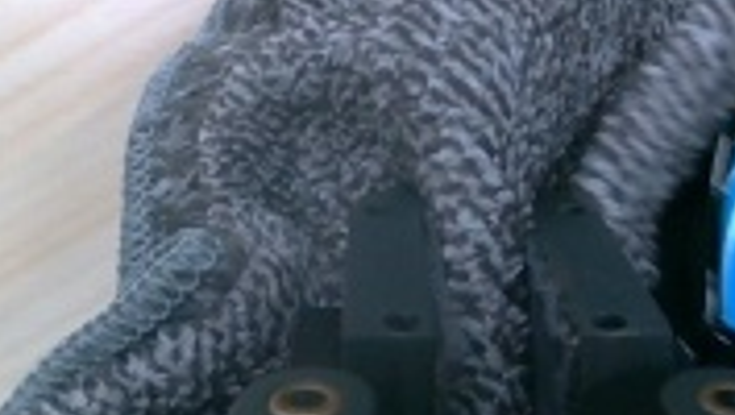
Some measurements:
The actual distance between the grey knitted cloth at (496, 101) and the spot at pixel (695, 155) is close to 2.3 centimetres.
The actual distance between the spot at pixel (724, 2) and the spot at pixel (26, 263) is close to 13.4 centimetres.
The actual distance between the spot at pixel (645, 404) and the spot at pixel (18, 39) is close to 16.9 centimetres.
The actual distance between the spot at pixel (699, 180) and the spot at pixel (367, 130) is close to 3.8 centimetres.
